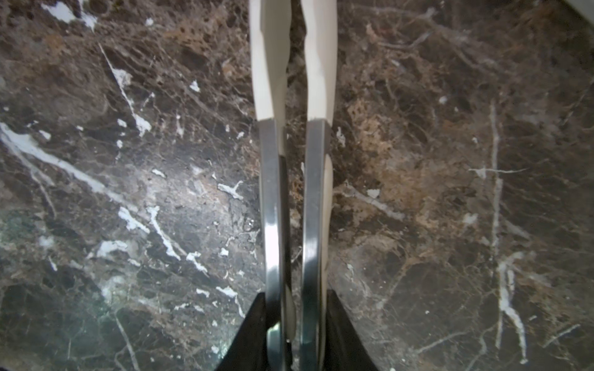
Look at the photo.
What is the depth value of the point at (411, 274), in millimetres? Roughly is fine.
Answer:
131 millimetres.
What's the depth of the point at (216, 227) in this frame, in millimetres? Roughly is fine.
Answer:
122 millimetres.
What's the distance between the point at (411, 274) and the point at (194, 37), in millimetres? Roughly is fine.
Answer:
175 millimetres.
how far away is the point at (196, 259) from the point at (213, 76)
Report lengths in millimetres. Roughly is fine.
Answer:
98 millimetres.
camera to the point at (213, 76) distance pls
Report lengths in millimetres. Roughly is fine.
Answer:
106 millimetres.
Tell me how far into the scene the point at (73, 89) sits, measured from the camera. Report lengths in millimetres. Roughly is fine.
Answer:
106 millimetres.
